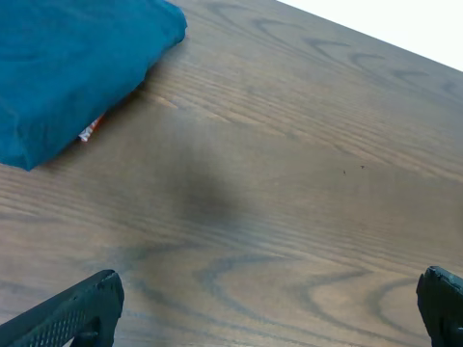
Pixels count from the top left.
Where along the depth axis is the navy fabric at 58,54, counting from the camera?
=> The depth is 11.3 in.
right shift needed to reach the navy fabric at 58,54?
=> no
vertical gripper-frame offset to the navy fabric at 58,54?
=> Nudge it 1.8 in up.
